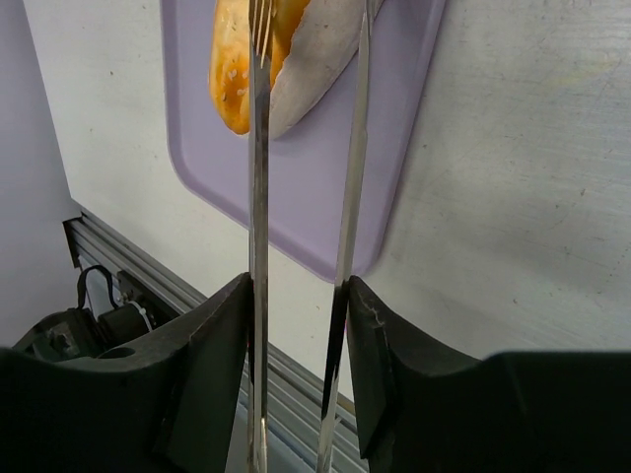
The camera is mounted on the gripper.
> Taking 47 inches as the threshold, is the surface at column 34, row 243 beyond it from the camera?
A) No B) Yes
A)
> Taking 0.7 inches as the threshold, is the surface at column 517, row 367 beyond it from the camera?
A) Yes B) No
A)
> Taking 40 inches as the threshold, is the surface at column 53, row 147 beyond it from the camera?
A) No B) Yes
A)
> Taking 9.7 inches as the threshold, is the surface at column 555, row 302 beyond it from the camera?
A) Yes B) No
B)
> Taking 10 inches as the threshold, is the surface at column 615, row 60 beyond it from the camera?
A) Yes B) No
B)
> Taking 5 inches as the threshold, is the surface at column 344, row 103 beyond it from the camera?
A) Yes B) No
A)
